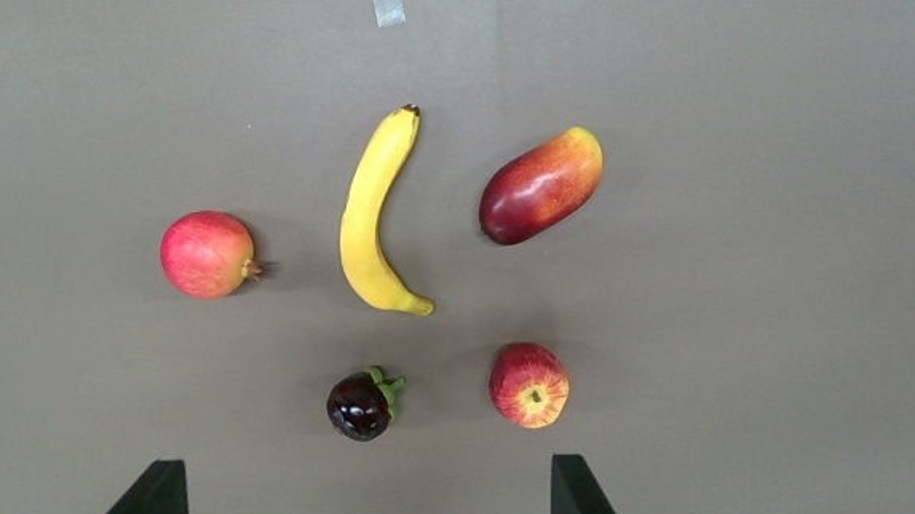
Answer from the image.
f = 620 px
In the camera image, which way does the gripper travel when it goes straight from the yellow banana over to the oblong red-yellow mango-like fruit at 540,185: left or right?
right

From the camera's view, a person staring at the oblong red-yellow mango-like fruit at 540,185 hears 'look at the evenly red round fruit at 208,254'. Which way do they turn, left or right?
left

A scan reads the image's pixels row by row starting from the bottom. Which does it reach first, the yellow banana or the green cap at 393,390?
the green cap

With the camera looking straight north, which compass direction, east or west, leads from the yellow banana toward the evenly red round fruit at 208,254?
west

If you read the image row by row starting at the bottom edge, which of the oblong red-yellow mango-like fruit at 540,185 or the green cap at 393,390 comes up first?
the green cap

